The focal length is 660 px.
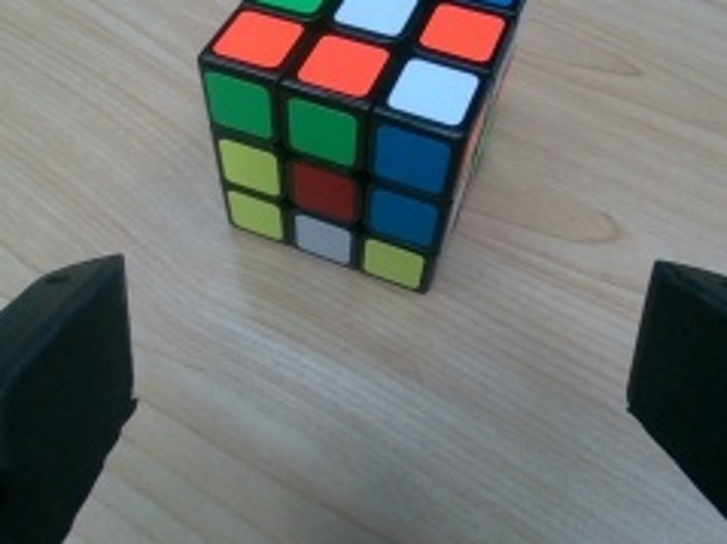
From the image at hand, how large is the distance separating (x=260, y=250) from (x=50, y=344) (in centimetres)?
10.1

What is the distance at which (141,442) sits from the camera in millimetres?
143

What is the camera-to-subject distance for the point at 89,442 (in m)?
0.083

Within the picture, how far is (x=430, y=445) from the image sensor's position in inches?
5.74

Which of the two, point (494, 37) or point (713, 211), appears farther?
point (713, 211)

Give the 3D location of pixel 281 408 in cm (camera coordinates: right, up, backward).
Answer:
(-1.9, -3.1, -14.8)

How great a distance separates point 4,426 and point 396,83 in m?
0.091

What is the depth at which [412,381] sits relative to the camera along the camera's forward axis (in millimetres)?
154

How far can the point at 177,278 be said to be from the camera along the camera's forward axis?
166mm

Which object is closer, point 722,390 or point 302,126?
point 722,390

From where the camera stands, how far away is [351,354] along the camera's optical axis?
15.7 cm

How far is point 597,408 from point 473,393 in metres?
0.028

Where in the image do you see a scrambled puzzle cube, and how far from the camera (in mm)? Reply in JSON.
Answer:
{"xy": [360, 101], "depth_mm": 123}

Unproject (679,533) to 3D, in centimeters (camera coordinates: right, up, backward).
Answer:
(6.4, -5.3, -13.9)

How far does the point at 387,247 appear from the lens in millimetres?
154

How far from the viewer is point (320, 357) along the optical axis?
0.156 metres

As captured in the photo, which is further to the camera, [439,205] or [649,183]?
[649,183]

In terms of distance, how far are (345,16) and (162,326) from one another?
83mm
